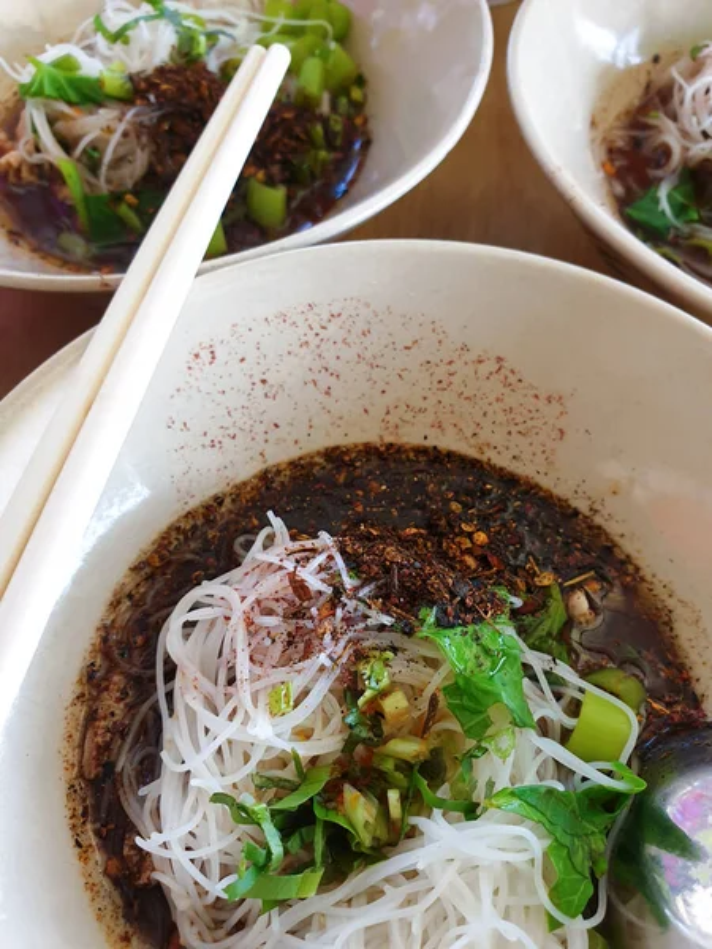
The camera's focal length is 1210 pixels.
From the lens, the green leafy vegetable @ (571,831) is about 22.3cm away.
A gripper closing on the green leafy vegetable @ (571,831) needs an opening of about 2.3cm.
